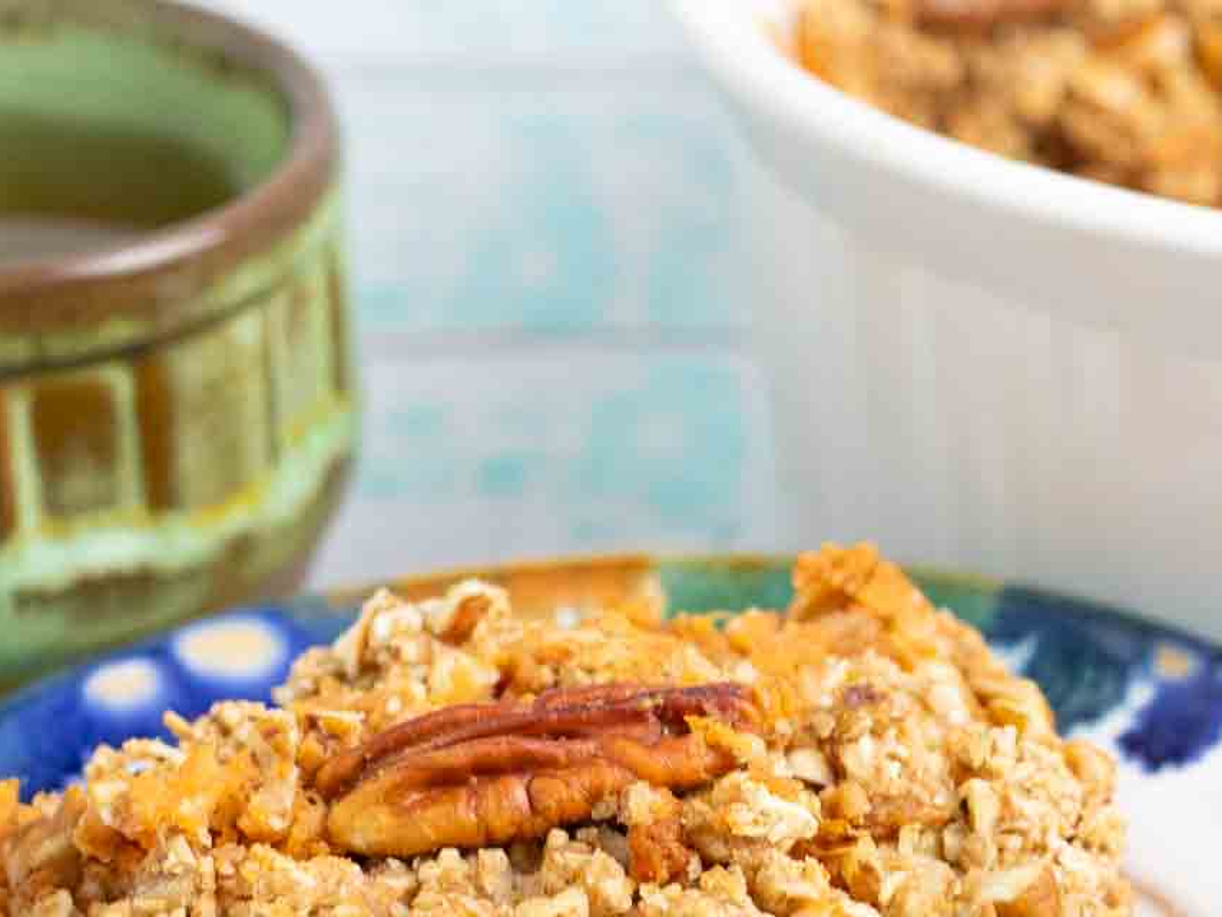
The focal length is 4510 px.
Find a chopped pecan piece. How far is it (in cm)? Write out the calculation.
Position in the image: (523, 764)
Endpoints: (333, 808), (757, 711)
Apparent span = √((757 - 333)² + (808 - 711)²) = 435 px
Physical span ≈ 3.6 cm
Distance from the camera = focal length × physical span / apparent span = 4510 × 3.6 / 435 = 37.3 cm
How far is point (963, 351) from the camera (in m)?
0.46
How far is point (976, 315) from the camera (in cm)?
45.0
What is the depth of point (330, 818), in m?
0.37
